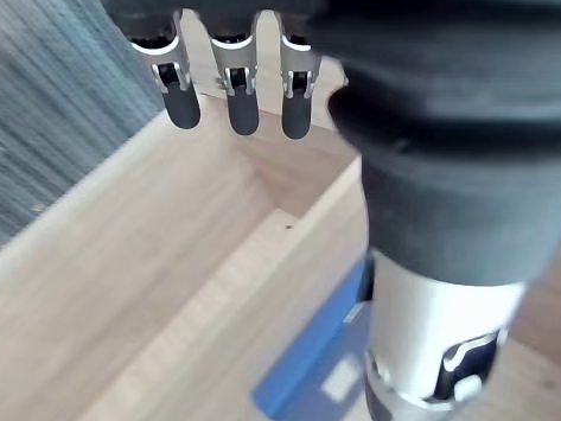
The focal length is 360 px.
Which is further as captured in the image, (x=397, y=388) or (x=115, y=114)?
(x=115, y=114)

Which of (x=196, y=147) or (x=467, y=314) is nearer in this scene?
(x=467, y=314)

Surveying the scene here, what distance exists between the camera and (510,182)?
0.167 feet

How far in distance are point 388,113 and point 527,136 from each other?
0.019 m

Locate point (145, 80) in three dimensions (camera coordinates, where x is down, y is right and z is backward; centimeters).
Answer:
(-24.0, -24.7, -65.5)

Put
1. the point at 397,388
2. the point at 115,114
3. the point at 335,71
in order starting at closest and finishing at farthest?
the point at 397,388, the point at 335,71, the point at 115,114

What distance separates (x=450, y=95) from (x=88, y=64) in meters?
0.678

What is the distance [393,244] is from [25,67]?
65.9cm

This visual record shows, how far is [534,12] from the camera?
0.140 ft

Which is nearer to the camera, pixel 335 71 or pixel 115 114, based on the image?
pixel 335 71

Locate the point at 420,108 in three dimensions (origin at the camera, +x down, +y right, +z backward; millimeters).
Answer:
(-15, 21, -52)

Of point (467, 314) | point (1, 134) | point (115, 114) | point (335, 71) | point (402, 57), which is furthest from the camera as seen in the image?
point (115, 114)

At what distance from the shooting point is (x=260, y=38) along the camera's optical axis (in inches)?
17.77

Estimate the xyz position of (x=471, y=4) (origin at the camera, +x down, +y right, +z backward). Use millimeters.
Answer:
(-26, 24, -44)

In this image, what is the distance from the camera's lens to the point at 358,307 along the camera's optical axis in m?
0.432

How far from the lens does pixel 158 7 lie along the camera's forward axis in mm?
88

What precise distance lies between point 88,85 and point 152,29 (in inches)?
22.87

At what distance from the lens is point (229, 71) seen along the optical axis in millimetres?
173

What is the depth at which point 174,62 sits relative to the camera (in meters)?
0.146

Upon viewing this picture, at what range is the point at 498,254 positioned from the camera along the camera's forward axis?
60 millimetres

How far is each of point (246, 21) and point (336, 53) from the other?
8.1 cm

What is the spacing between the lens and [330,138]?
1.545 ft

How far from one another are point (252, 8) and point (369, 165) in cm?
5.0
